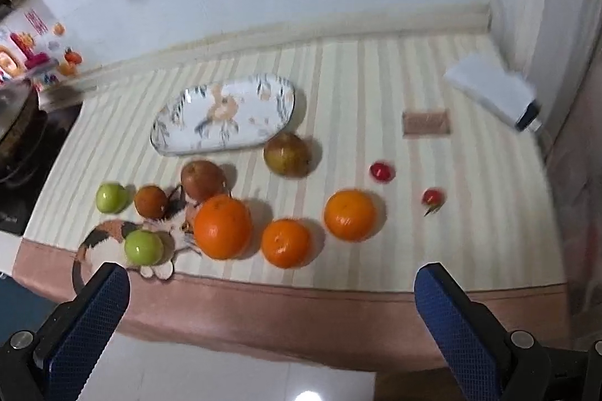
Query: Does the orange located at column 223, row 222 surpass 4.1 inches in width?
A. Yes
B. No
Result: B
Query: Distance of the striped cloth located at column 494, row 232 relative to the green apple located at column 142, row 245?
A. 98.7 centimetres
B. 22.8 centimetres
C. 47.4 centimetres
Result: C
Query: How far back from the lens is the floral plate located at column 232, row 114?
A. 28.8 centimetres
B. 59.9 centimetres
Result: B
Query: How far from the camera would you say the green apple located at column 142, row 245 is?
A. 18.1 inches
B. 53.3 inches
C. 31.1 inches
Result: A
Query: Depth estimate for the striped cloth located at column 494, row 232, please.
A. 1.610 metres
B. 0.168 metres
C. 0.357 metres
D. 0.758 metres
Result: C
